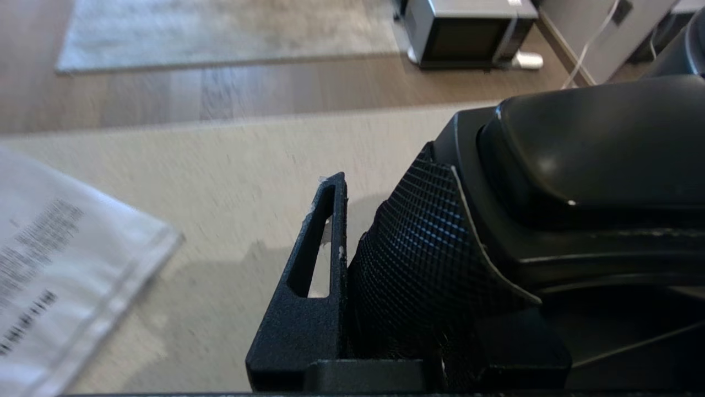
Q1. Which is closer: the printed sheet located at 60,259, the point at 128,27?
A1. Between the printed sheet located at 60,259 and the point at 128,27, the one more in the foreground is the printed sheet located at 60,259.

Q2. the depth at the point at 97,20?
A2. The distance between the lens and the point at 97,20 is 1.73 meters.

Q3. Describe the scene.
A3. A black gripper with a textured pad reaches in over a pale, speckled surface, with a white printed packet at the left. Beyond the surface is a wooden floor with a light rug, a silver and black box-shaped object and some white cable.

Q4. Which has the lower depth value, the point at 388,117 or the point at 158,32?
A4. Between the point at 158,32 and the point at 388,117, the nearer to the camera turns out to be the point at 388,117.

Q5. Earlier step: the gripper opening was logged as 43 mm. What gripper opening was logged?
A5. 43 mm

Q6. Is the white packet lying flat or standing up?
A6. It is lying flat.

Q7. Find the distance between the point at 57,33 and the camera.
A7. Seen from the camera, the point at 57,33 lies at a depth of 1.66 meters.

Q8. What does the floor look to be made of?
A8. It looks like wood or wood-effect boards.

